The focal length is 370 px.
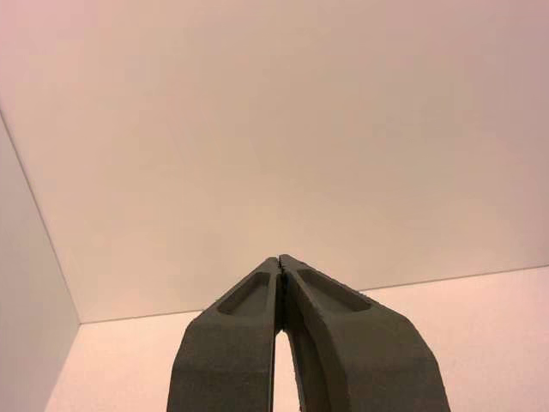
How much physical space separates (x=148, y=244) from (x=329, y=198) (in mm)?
285

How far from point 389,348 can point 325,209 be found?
49.0cm

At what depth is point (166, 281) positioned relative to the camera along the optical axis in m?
0.601

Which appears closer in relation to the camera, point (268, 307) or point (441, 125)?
point (268, 307)

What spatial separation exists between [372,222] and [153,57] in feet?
1.269

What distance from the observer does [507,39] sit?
48.0 cm

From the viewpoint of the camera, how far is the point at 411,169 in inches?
21.39

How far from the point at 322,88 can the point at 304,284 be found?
0.420 m

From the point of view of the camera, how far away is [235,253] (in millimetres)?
584

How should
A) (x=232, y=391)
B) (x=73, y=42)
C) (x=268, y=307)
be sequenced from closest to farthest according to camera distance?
1. (x=232, y=391)
2. (x=268, y=307)
3. (x=73, y=42)

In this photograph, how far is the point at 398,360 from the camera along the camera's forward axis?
0.236 ft

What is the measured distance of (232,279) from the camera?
1.981 ft

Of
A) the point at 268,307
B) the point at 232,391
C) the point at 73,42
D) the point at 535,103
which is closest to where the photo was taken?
the point at 232,391

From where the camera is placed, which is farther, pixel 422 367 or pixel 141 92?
pixel 141 92

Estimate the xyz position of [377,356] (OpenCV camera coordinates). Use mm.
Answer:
(20, 29, 72)

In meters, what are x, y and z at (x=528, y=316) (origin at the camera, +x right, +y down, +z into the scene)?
(0.360, 0.157, 0.541)

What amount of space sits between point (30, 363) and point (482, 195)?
27.17 inches

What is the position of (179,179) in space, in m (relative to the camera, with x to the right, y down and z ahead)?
(-0.136, -0.037, 0.526)

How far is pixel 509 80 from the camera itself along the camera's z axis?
502mm

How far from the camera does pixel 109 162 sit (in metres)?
0.509

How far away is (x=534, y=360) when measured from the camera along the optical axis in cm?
47.6

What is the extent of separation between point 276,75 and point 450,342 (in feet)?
1.387

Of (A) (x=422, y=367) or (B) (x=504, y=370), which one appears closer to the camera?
(A) (x=422, y=367)
